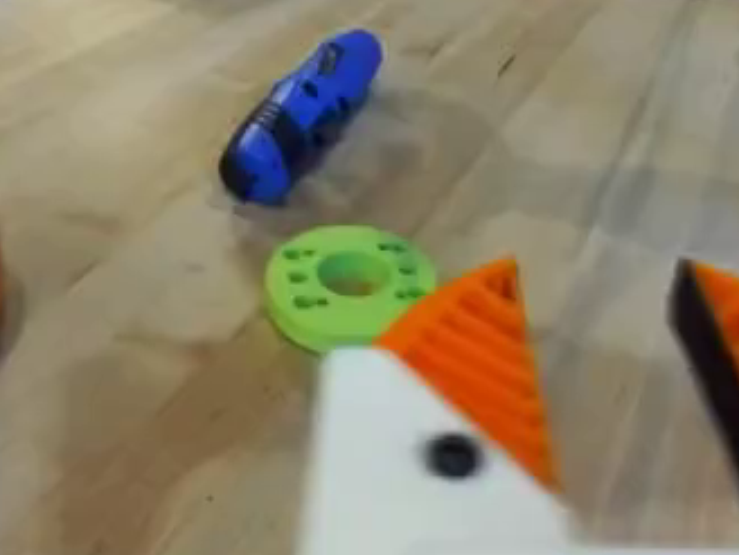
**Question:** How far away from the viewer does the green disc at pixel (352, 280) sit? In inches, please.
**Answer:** 17.1

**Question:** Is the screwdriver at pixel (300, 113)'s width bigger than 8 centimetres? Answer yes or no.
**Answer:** no

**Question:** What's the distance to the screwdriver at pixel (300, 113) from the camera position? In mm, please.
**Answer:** 513

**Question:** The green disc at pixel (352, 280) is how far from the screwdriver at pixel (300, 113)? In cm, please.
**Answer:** 13.4

